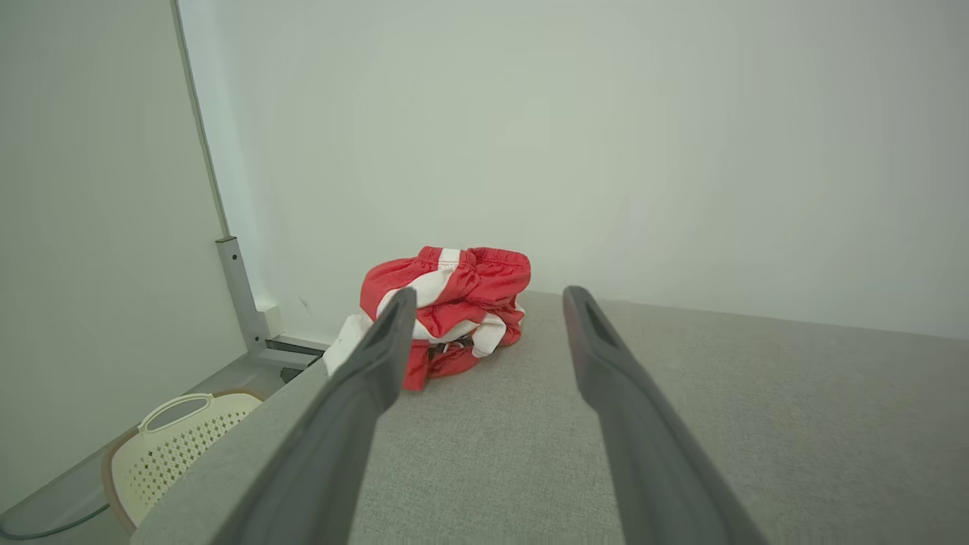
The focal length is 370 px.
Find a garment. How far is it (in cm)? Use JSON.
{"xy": [465, 282], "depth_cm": 35.3}
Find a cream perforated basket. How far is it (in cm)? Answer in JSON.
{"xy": [149, 456], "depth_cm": 65.2}
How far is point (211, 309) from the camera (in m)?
0.880
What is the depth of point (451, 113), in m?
0.698
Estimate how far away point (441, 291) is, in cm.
33.2
